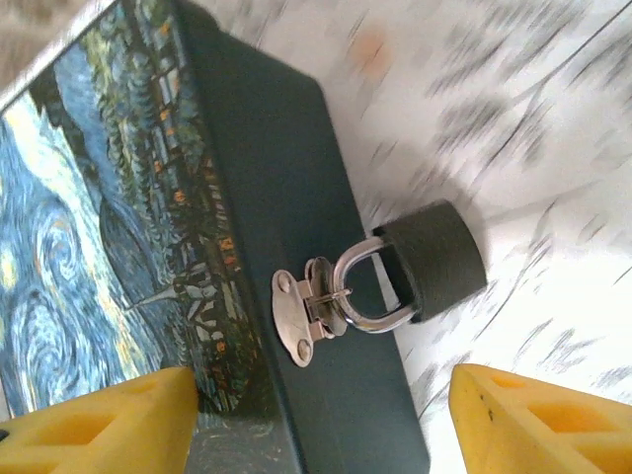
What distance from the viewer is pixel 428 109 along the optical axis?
0.131 meters

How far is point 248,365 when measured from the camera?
8.6cm

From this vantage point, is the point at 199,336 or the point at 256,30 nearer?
the point at 199,336

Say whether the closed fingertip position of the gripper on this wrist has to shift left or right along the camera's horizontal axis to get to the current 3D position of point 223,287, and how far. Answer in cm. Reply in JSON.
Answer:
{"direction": "left", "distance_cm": 2.3}

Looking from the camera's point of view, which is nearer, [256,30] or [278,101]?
[278,101]

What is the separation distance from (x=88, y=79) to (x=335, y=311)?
0.298 feet

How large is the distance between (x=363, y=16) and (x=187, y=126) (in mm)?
88

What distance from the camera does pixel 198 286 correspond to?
0.091 m

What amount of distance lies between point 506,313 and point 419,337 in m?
0.031

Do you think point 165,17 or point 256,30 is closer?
point 165,17

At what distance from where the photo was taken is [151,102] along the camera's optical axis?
0.092 meters

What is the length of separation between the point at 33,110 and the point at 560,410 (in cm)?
15.6

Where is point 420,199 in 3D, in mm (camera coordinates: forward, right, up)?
(136, 36, 13)

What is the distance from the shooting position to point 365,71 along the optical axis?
0.141 metres

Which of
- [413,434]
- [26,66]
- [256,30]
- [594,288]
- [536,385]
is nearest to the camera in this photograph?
[536,385]

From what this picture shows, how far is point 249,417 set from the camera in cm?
8.7

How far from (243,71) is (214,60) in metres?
0.012

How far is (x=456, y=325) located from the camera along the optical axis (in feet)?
0.438

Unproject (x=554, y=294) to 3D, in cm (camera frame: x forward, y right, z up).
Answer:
(11.8, 7.3, -1.8)

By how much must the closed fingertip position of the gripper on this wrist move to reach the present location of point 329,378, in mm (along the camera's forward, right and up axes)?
(6, 1, -1)

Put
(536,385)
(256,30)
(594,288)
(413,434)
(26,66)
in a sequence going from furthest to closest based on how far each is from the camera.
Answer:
(26,66) > (256,30) > (413,434) > (594,288) > (536,385)

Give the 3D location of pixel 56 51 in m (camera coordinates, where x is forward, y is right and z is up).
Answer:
(0.234, -0.161, 0.114)

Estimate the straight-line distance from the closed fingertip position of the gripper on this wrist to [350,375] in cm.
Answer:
1.7

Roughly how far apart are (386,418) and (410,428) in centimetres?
1.9

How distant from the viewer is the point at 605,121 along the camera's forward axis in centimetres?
10.8

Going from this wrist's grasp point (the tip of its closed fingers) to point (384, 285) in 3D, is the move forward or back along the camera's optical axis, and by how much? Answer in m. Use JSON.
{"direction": "forward", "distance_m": 0.048}

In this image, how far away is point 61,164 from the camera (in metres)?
0.112
